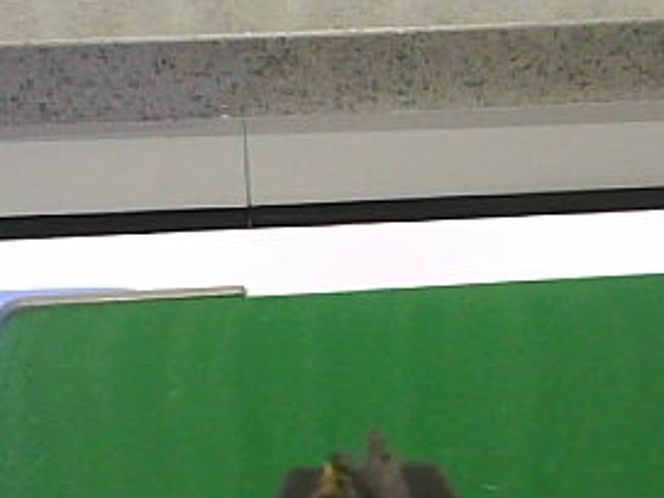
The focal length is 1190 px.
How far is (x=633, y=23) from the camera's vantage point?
52.8cm

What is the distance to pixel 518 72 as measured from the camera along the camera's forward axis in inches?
21.18

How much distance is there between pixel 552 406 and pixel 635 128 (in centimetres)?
27.9

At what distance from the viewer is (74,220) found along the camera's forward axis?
579 millimetres

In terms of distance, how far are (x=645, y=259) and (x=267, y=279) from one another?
164 millimetres

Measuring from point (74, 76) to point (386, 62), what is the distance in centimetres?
13.9

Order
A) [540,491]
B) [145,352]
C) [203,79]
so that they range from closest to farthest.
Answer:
1. [540,491]
2. [145,352]
3. [203,79]

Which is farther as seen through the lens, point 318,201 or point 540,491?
point 318,201

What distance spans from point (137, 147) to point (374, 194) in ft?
0.374

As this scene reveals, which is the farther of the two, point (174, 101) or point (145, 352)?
point (174, 101)

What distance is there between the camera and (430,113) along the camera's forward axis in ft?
1.803

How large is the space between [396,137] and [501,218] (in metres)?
0.062

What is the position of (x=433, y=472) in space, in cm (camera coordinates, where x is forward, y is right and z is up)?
(11.3, 1.0, -2.1)

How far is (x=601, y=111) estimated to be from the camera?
1.805ft

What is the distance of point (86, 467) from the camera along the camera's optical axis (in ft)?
0.996

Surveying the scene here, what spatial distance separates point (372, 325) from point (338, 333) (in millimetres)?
11

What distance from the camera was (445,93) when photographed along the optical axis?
54.2 cm

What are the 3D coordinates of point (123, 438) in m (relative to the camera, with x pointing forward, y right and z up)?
(0.313, -0.054, -0.049)

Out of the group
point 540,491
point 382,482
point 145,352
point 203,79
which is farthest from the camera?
point 203,79

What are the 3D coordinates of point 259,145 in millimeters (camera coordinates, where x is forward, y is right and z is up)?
(561, -34, 49)

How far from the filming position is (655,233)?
1.761 feet

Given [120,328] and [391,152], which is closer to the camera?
[120,328]

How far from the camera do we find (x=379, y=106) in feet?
1.786
